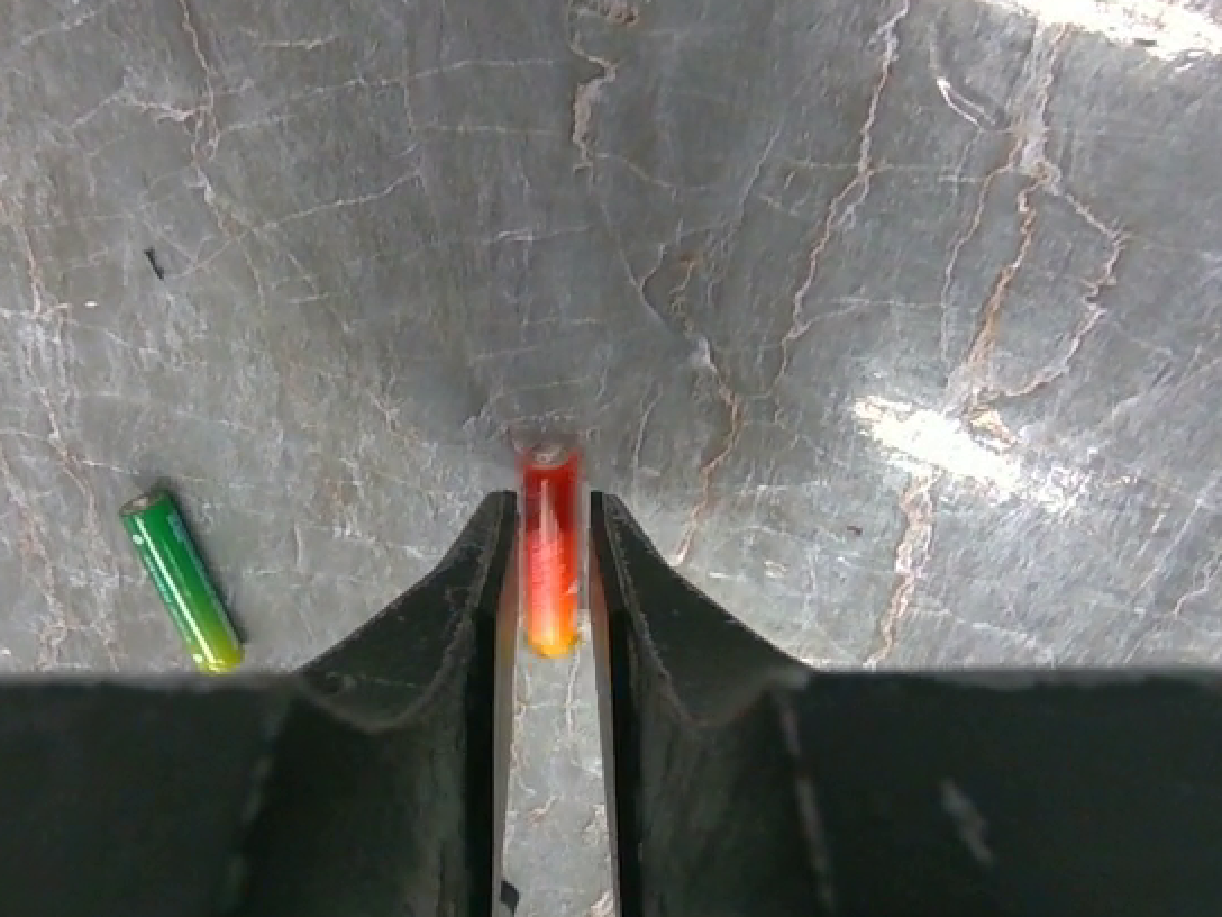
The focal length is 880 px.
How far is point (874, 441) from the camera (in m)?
0.144
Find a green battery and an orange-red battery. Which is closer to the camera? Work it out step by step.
Green battery: pixel (151, 518), depth ≈ 17.8 cm
Orange-red battery: pixel (551, 466), depth ≈ 15.7 cm
Comparison: 15.7 < 17.8
Closer: orange-red battery
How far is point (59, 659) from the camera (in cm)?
21.8
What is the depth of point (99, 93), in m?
0.149
